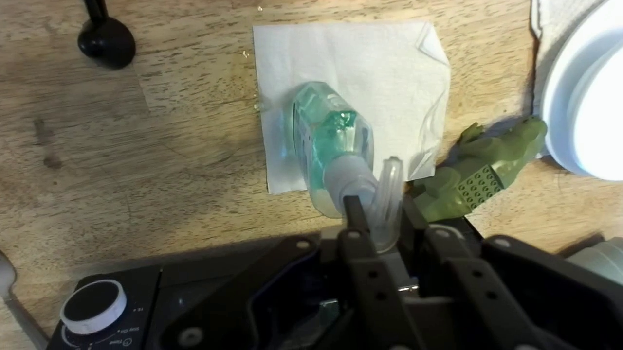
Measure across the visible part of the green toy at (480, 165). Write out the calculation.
Actual size ≈ 5.7 cm
Endpoints: (457, 143), (503, 188)
Size in the image = √((503 - 457)² + (188 - 143)²) = 64 px
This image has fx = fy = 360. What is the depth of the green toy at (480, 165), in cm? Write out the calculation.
Depth = focal length · actual size / size in the image = 360 · 5.7 / 64 = 32.1 cm
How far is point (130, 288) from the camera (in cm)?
29.4
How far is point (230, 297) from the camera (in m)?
0.095
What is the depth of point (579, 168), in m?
0.326
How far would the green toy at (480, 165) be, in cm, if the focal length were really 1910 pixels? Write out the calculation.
Depth = focal length · actual size / size in the image = 1910 · 5.7 / 64 = 170.1 cm
